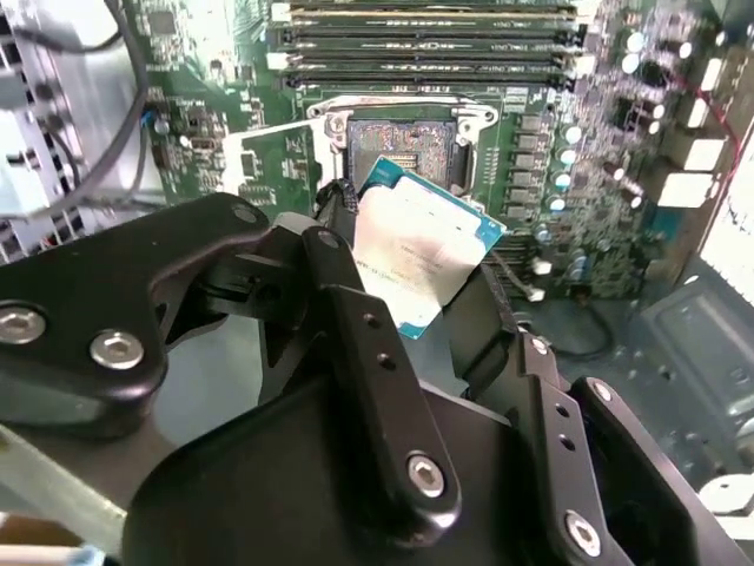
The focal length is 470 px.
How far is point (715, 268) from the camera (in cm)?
24.0
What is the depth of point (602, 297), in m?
0.31
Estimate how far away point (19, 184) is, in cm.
19.5
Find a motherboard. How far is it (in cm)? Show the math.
Location: (535, 109)
Endpoints: (153, 149), (722, 149)
Apparent span = 722 - 153 = 569 px
Real span ≈ 30.2 cm
Distance from the camera = focal length · real span / apparent span = 470 · 30.2 / 569 = 24.9 cm
